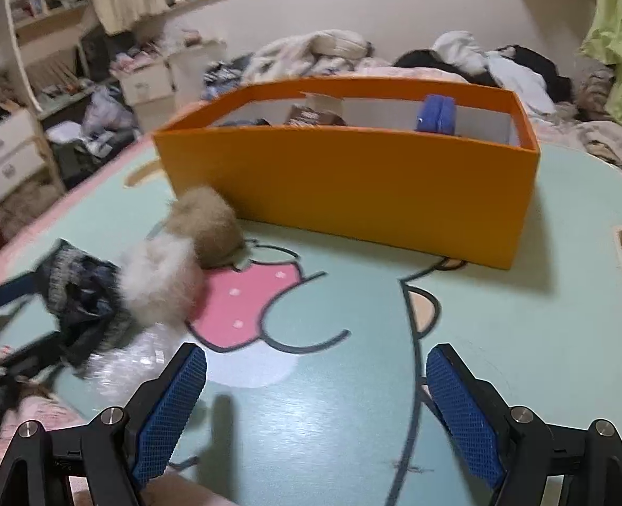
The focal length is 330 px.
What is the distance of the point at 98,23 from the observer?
1286mm

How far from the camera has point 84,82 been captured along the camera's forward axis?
1.471 meters

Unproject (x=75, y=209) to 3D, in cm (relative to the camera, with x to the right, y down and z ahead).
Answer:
(-22.8, -4.4, 25.3)

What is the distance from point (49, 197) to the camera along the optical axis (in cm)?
144.2

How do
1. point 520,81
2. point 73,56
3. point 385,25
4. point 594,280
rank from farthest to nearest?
point 73,56 → point 385,25 → point 520,81 → point 594,280

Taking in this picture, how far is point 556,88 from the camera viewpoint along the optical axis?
69.9 cm

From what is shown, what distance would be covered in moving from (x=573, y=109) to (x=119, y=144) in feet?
6.221

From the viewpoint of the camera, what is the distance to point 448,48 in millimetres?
799

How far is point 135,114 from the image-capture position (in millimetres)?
1359

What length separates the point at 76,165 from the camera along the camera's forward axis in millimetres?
1266

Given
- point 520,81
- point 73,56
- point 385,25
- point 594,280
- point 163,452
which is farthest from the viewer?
point 73,56

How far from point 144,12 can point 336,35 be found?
1.124 metres

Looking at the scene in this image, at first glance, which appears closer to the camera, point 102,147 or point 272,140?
point 272,140

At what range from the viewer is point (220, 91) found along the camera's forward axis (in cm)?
131.3

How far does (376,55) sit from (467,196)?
4.213 feet

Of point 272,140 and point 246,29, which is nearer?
point 272,140

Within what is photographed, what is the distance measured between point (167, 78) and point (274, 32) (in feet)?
1.718

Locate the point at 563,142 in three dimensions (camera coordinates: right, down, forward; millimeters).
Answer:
(579, -260, 550)

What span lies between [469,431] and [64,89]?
226.8 centimetres

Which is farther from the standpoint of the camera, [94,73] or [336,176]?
[94,73]

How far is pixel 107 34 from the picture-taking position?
1.321 m

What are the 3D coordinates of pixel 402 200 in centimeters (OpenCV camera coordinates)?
(4.2, -2.4, 14.4)

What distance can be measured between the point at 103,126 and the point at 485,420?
5.751 feet
